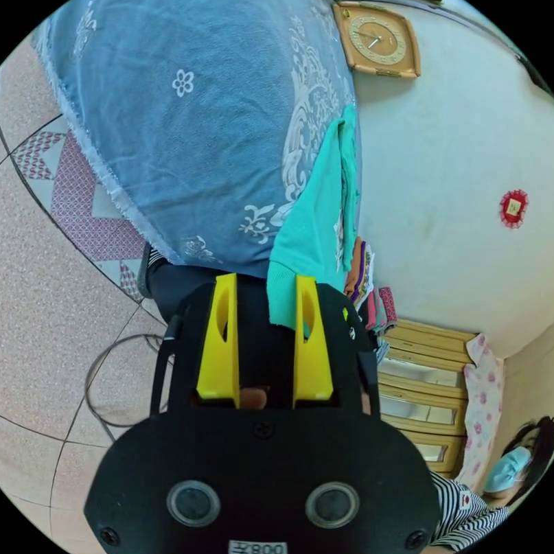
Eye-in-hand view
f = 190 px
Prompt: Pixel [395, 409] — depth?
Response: Its depth is about 143.9 cm.

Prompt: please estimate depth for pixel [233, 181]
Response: About 16.7 cm from the camera.

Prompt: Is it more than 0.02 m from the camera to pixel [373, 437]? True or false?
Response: true

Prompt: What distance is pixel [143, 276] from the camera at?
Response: About 48.4 cm.

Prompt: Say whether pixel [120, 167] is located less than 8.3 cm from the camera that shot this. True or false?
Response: false

